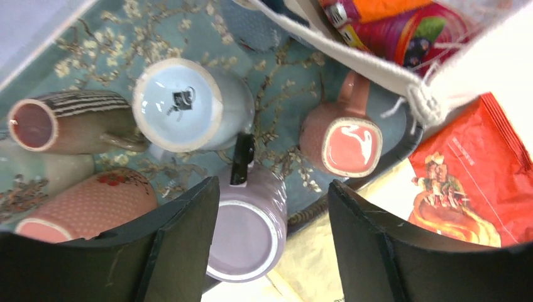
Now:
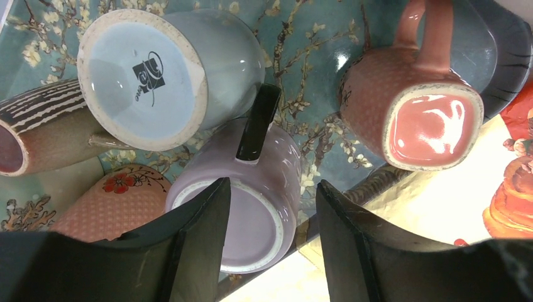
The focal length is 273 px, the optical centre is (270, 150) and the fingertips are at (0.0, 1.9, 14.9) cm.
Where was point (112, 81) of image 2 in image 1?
[157, 98]
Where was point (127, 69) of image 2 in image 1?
[169, 93]
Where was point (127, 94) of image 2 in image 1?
[163, 109]
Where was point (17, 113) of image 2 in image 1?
[58, 103]
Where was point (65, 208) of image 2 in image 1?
[55, 195]
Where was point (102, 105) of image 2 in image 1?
[144, 111]
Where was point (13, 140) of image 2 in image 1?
[48, 122]
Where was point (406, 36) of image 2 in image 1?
[345, 95]
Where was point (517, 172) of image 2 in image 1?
[421, 203]
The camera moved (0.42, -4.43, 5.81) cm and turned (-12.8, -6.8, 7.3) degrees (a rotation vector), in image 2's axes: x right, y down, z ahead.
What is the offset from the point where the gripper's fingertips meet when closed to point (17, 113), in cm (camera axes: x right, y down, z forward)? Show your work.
Same point in image 1: (58, 103)
Lens distortion: small
With the camera's turn undone = (58, 103) rotated by (12.8, 6.8, -7.3) degrees = (89, 69)
Shift in x = 89 - 17 = 72 px
Pixels from centre = 89 - 270 = -181 px
Depth = (focal length * move right - pixels from centre * move ahead) / shift = (273 * 0.42 - (-181) * 5.81) / 72 = (114.66 - (-1051.61)) / 72 = 1166.27 / 72 = 16.2 cm
Right of the camera ~ -15.3 cm
Down from the camera ~ -2.2 cm
From the fingertips = (right, down, depth) - fingertips = (-15.3, -2.2, 16.2) - (0.0, 1.9, 14.9) = (-15.3, -4.1, 1.3) cm
Between the fingers? no
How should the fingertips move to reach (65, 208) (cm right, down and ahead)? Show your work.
Same point in image 1: (55, 195)
Lens distortion: small
With the camera's turn undone = (55, 195) rotated by (12.8, 6.8, -7.3) degrees = (110, 155)
Shift in y = 155 - 208 = -53 px
Pixels from centre = 155 - 150 = 5 px
Depth = (focal length * move down - pixels from centre * move ahead) / shift = (273 * (-4.43) - 5 * 5.81) / (-53) = (-1209.39 - 29.05) / (-53) = -1238.44 / (-53) = 23.4 cm
Right of the camera ~ -17.9 cm
Down from the camera ~ 5.0 cm
From the fingertips = (right, down, depth) - fingertips = (-17.9, 5.0, 23.4) - (0.0, 1.9, 14.9) = (-17.9, 3.1, 8.5) cm
Between the fingers? no
